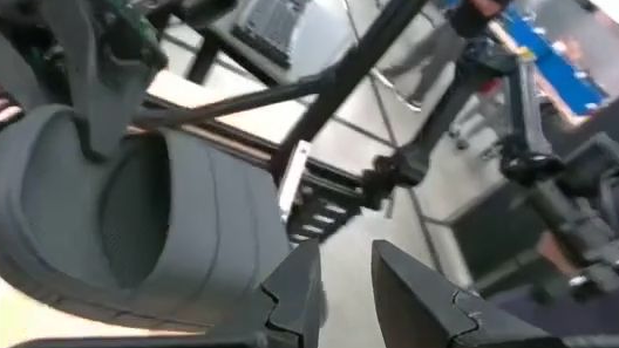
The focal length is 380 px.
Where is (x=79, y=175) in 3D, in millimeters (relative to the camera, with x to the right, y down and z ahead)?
(-90, 1, 148)

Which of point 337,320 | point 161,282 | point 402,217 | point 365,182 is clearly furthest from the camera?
point 402,217

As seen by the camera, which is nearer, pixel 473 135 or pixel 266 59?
pixel 266 59

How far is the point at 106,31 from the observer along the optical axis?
183 millimetres

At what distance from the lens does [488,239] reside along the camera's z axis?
2.67m

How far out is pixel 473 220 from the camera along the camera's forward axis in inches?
113.84

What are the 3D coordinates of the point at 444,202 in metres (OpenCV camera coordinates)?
(1.147, 0.240, 3.198)

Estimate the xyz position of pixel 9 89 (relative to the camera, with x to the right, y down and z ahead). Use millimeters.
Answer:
(-147, -41, 187)

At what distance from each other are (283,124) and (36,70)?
66.1 centimetres

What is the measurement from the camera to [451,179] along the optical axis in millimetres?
3533

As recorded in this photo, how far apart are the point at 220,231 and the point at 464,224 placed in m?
3.08

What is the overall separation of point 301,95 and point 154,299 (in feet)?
1.69

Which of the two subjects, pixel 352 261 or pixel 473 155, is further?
pixel 473 155

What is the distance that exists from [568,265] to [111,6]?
58.1cm

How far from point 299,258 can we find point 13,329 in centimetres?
42.5

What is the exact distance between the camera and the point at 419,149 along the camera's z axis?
759 millimetres

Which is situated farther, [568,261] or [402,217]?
[402,217]

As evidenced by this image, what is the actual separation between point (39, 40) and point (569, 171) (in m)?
0.60

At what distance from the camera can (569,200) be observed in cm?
51.7

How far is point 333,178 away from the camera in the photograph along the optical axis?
845 mm

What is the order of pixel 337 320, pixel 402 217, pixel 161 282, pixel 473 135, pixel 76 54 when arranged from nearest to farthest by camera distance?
pixel 161 282, pixel 76 54, pixel 337 320, pixel 402 217, pixel 473 135

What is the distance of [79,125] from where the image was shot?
6.10 inches

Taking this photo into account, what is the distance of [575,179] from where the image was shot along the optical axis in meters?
0.51
